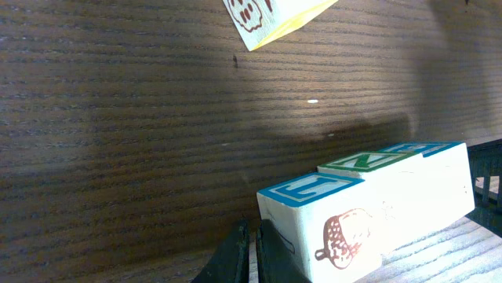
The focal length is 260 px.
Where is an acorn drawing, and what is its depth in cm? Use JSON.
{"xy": [347, 232], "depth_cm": 8.3}
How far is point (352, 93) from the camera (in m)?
0.124
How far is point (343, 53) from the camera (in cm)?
12.3
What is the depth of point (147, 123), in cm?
8.6
